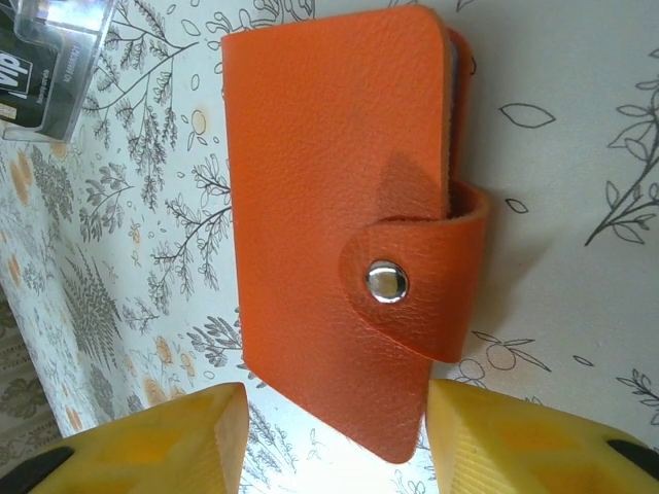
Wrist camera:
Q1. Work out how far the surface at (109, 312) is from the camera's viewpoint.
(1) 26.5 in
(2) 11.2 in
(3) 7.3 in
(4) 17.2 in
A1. 2

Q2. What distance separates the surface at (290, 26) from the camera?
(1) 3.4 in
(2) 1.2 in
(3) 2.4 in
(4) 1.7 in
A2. 1

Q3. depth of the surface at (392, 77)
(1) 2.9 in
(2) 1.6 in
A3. 1

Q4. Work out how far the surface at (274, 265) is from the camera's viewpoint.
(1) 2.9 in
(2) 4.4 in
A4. 2

